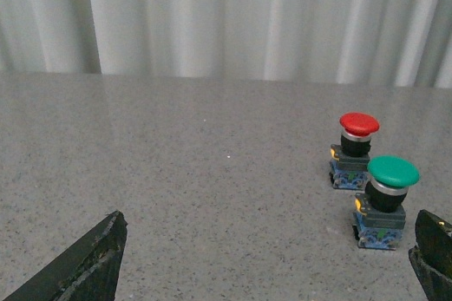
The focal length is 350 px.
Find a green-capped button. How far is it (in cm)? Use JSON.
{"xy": [393, 171], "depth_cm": 26.5}
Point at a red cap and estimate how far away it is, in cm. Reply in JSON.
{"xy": [362, 125], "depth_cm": 33.8}
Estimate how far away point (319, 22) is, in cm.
64.2
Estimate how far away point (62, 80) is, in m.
0.66
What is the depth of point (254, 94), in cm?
61.5
